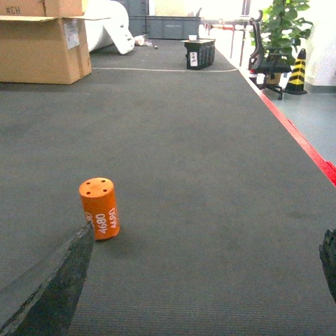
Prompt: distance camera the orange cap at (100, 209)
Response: 36.4 cm

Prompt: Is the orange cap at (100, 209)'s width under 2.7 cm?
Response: no

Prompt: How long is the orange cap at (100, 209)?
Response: 8.7 cm

